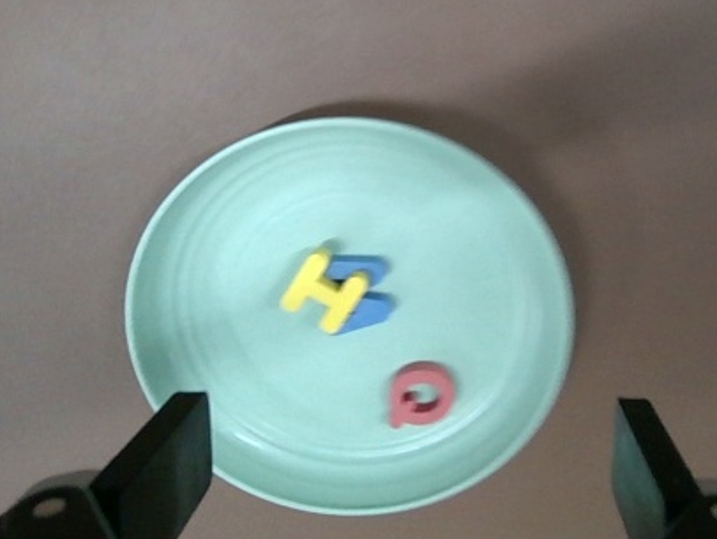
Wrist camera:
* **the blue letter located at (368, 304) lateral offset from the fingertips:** left by 0.032 meters
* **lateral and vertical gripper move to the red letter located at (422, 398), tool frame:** left by 0.007 meters / down by 0.065 meters
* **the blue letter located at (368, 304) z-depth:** 0.324 meters
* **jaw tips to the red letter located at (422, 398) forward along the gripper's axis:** 0.172 meters
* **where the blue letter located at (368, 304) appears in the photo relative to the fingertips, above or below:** above
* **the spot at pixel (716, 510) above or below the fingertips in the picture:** below
